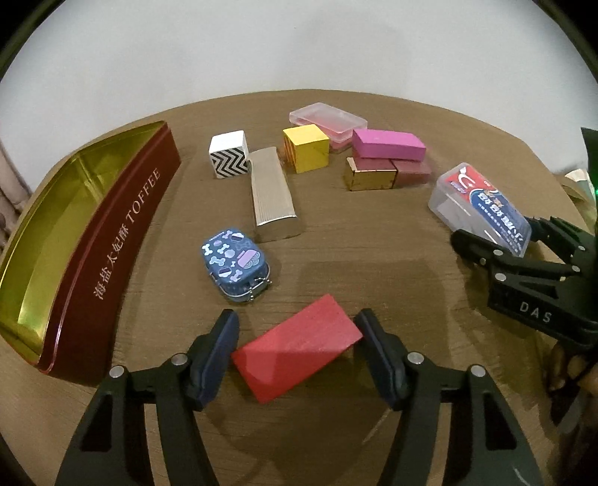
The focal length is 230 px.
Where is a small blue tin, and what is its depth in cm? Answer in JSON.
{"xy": [236, 262], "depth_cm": 11.8}
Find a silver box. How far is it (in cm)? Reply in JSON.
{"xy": [271, 191], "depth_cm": 15.1}
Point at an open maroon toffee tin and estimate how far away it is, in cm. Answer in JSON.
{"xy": [112, 262], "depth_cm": 11.8}
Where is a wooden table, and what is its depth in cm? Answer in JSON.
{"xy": [374, 262], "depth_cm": 14.2}
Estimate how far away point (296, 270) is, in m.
0.139
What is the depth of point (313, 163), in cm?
18.4
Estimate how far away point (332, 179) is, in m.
0.183
